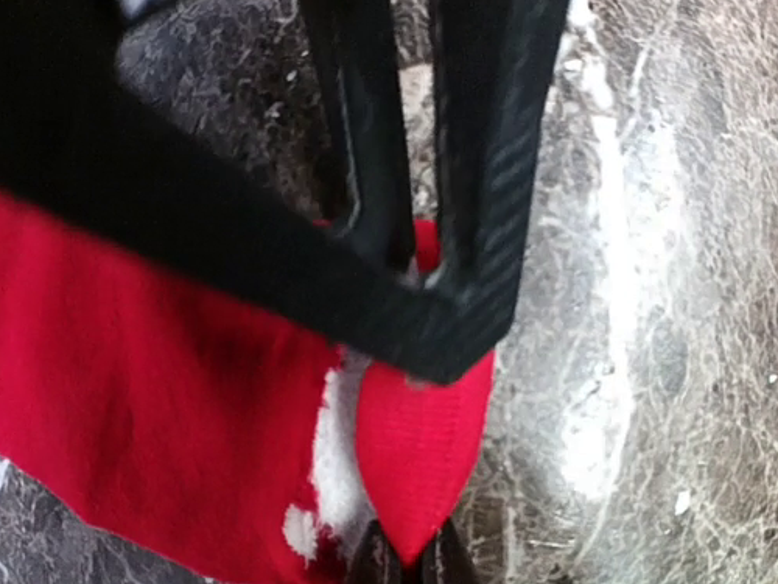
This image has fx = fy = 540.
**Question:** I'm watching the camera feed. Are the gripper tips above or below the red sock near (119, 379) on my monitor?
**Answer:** Below.

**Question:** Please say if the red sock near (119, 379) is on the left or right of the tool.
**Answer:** Left.

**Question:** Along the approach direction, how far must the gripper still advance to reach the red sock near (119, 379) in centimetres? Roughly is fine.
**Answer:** 2 cm.

